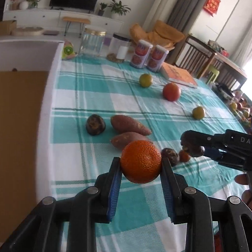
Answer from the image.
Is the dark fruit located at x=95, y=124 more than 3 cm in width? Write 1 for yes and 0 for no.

1

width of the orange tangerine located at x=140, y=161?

3.1 cm

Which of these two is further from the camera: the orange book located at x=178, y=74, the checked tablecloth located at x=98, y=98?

The orange book

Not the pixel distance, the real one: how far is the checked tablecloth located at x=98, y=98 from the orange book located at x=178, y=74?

47.9 cm

